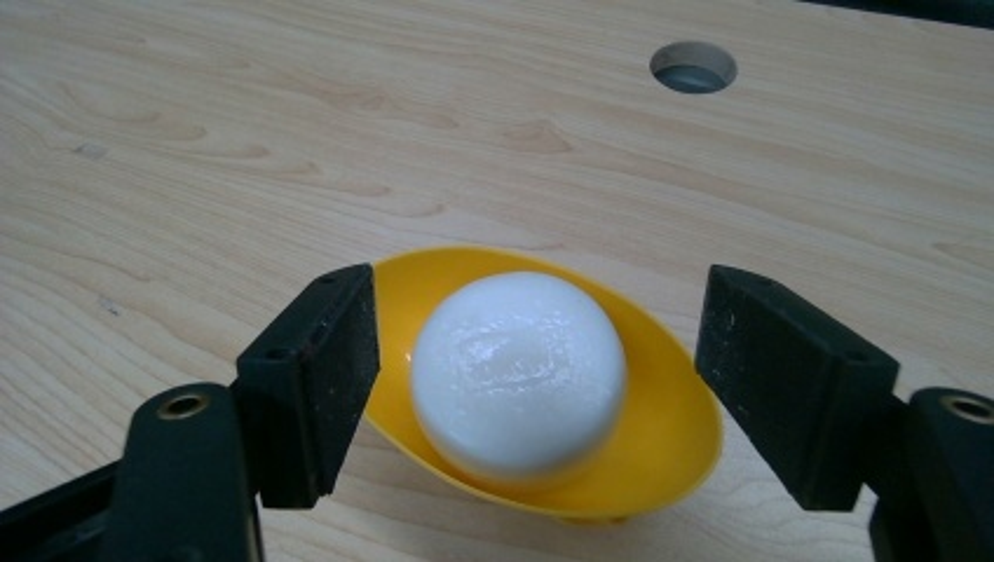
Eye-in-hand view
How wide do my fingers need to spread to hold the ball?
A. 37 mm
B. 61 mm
B
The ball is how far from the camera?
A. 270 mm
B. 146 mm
B
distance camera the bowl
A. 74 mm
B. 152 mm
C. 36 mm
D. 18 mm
B
